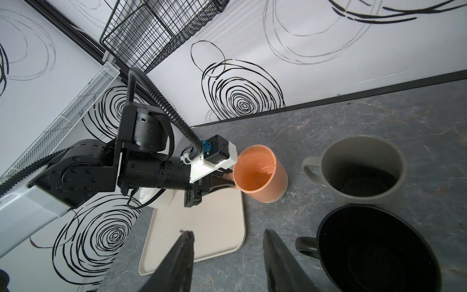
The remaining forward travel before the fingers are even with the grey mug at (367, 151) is 12.2 centimeters.
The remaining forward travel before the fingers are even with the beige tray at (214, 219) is 23.5 centimeters.
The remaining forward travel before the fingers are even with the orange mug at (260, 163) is 23.8 centimeters.
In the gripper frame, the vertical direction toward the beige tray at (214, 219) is down.
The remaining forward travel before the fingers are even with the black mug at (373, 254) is 7.1 centimeters.
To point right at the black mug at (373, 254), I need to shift 19.9 centimeters to the right and 13.6 centimeters down.
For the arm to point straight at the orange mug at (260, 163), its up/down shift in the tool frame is 10.7 centimeters down.
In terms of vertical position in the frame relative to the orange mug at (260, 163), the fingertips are further down.
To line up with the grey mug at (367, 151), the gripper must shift right.
